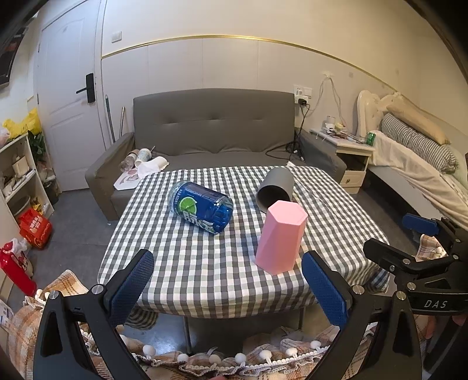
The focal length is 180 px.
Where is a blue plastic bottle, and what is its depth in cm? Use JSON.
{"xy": [202, 207], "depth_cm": 29.5}
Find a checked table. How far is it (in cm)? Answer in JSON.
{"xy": [204, 263], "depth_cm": 26.7}
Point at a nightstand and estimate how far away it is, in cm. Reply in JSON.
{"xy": [352, 161], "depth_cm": 131.5}
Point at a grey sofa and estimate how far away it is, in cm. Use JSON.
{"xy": [213, 128], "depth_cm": 115.9}
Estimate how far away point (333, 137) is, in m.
1.133
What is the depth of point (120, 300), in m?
0.062
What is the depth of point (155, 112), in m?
1.069
